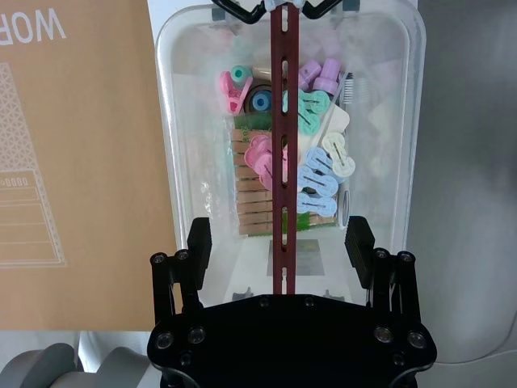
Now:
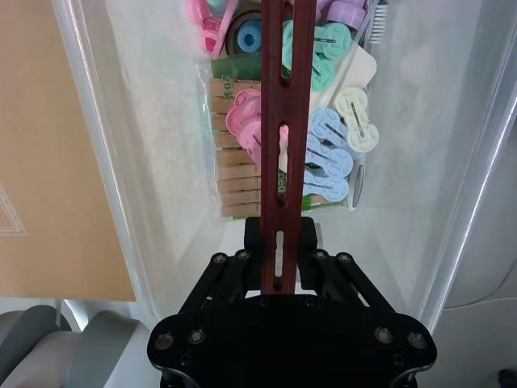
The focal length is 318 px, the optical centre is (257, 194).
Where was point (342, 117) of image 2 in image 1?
[327, 153]
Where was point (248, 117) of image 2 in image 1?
[260, 152]
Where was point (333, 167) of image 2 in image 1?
[323, 189]
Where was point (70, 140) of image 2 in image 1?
[117, 181]
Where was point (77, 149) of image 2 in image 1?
[121, 189]
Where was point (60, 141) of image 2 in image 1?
[109, 183]
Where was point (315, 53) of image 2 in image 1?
[306, 109]
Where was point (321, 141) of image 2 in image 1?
[314, 170]
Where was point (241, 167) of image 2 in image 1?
[255, 193]
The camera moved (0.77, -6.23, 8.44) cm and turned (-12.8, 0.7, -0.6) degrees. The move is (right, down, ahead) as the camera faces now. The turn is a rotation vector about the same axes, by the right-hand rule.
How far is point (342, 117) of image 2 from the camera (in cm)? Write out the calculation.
Same point in image 1: (327, 153)
Lens distortion: small
With the camera's turn undone = (327, 153) rotated by (12.8, -0.7, 0.6) degrees = (328, 78)
Disparity in y = 78 − 117 = -39 px
Pixels from centre = 78 − 194 = -116 px
Depth = (focal length × move down − pixels from centre × move ahead) / disparity = (318 × (-6.23) − (-116) × 8.44) / (-39) = (-1981.14 − (-979.04)) / (-39) = -1002.1 / (-39) = 25.7 cm
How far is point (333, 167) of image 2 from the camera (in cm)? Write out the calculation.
Same point in image 1: (323, 189)
Lens distortion: small
With the camera's turn undone = (323, 189) rotated by (12.8, -0.7, 0.6) degrees = (321, 117)
Disparity in y = 117 − 167 = -50 px
Pixels from centre = 117 − 194 = -77 px
Depth = (focal length × move down − pixels from centre × move ahead) / disparity = (318 × (-6.23) − (-77) × 8.44) / (-50) = (-1981.14 − (-649.88)) / (-50) = -1331.26 / (-50) = 26.6 cm
